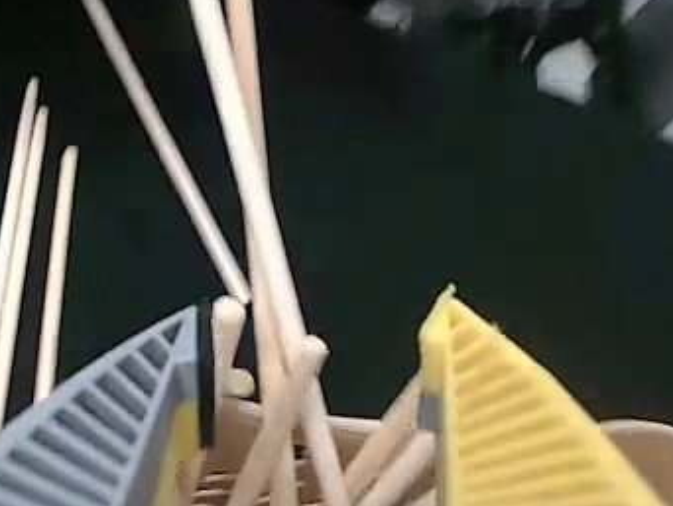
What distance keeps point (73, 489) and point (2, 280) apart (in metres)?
0.333

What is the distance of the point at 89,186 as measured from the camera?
1.461ft

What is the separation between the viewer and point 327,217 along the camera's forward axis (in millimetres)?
484

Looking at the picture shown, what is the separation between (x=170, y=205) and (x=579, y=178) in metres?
0.260

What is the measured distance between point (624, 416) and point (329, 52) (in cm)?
26.9

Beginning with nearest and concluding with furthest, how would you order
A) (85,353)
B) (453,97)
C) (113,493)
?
1. (113,493)
2. (85,353)
3. (453,97)

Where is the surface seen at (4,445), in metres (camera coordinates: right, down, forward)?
(-0.037, 0.021, 0.099)

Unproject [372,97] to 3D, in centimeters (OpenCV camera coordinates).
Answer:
(2.3, -9.6, 54.4)

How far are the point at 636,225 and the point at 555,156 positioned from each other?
0.207ft

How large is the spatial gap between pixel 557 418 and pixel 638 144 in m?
0.524

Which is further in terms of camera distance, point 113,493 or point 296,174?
point 296,174

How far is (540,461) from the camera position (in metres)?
0.103

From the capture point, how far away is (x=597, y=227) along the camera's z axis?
54.1cm

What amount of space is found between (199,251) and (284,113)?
0.368ft

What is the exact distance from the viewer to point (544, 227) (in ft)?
1.732

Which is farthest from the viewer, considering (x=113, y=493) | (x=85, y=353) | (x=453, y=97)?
(x=453, y=97)

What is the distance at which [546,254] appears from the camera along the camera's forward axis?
0.517 m

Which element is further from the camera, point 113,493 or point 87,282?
point 87,282

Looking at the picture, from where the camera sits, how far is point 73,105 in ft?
1.535

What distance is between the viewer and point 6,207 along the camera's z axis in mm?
423

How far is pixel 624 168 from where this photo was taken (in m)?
0.578

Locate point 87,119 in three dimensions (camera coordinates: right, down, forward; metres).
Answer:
(-0.133, -0.071, 0.465)
